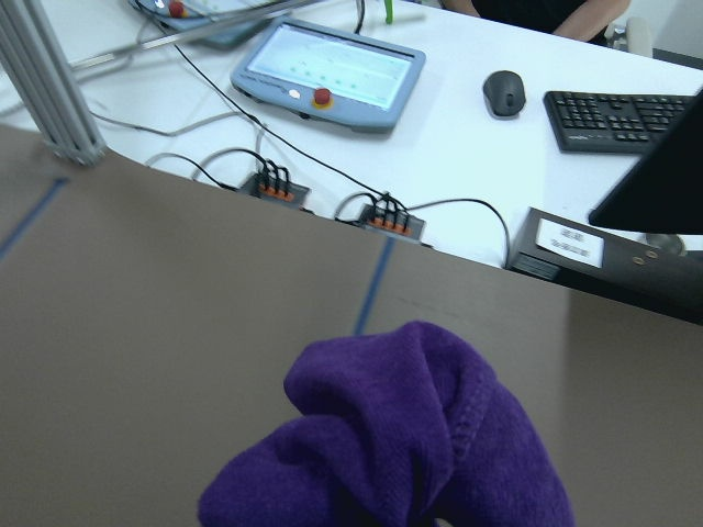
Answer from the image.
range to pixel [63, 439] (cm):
44.9
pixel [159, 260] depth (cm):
56.0
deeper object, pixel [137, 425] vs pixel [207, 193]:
pixel [207, 193]
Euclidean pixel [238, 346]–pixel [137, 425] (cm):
11.4
